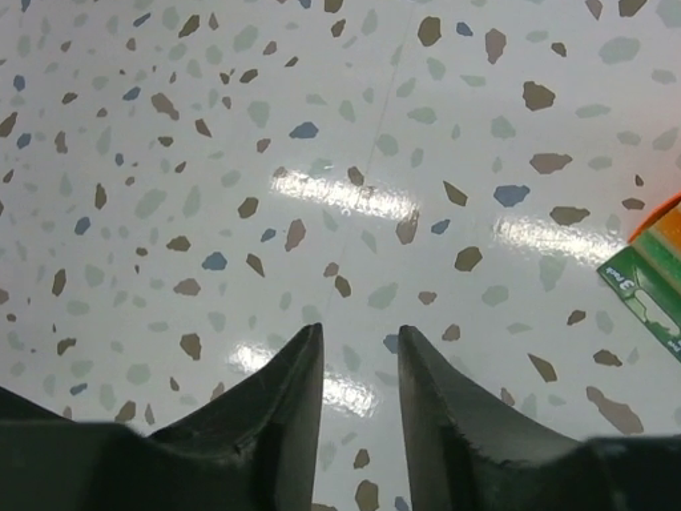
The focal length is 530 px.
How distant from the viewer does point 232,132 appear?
35.5cm

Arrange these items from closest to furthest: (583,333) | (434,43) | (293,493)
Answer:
1. (293,493)
2. (583,333)
3. (434,43)

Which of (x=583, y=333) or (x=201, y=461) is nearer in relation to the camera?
(x=201, y=461)

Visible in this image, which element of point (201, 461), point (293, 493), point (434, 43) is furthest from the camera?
point (434, 43)

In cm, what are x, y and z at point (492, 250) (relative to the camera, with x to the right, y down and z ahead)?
(8.3, -0.2, 28.1)

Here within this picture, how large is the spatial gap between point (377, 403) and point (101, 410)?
200 millimetres

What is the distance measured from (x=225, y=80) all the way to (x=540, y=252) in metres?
0.236

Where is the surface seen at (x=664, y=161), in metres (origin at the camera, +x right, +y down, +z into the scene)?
(0.163, -0.047, 0.256)

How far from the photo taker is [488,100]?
0.294 metres

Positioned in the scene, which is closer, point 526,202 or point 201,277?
point 526,202

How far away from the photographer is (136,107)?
38.9 cm

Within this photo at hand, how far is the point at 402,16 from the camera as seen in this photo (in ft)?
1.053

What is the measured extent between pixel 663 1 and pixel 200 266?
307 mm

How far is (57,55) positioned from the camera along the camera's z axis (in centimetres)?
42.7

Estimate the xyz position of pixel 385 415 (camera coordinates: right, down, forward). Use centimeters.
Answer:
(2.5, 9.0, 29.0)

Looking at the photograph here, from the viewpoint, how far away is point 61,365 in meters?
0.382

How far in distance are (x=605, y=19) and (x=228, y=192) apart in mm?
243

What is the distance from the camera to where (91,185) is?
39.5 centimetres

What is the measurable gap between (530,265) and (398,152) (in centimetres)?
10.0

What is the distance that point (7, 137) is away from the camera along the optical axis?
436 millimetres

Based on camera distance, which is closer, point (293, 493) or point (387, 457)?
point (293, 493)

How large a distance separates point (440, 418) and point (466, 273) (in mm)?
212

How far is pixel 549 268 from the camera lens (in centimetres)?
26.9
